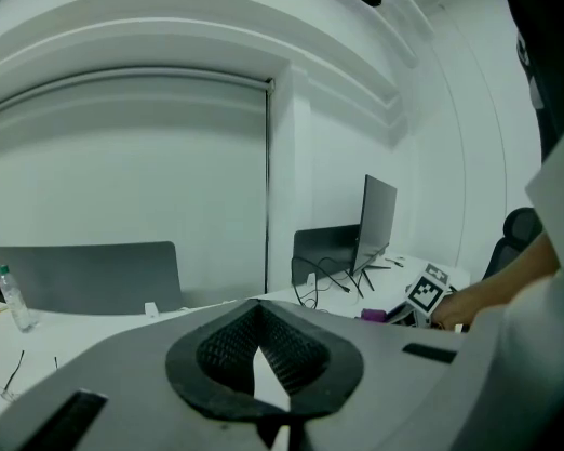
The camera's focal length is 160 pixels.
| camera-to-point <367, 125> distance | 94.8 cm |
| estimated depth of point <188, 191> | 64.2 cm |
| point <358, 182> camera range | 92.8 cm |
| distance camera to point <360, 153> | 91.9 cm |
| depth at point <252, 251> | 85.2 cm |
